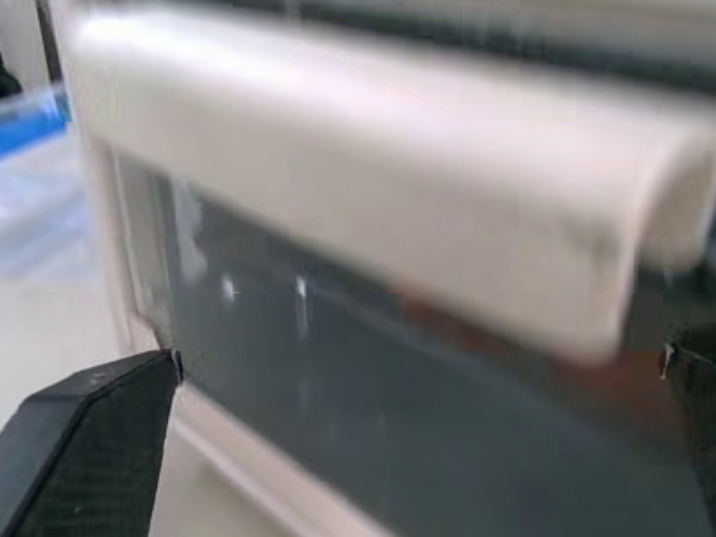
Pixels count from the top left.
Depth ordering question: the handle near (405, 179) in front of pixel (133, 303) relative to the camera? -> Yes
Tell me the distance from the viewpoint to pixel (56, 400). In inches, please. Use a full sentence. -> Measured from the camera, pixel (56, 400) is 3.2 in away.
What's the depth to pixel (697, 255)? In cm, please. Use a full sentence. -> Pixel (697, 255) appears at a camera distance of 8.8 cm.
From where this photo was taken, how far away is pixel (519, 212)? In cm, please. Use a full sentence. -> The camera is separated from pixel (519, 212) by 8.5 cm.
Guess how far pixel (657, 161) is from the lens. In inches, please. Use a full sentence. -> Along the camera's viewing axis, pixel (657, 161) is 3.0 in out.
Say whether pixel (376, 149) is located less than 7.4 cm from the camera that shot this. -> No
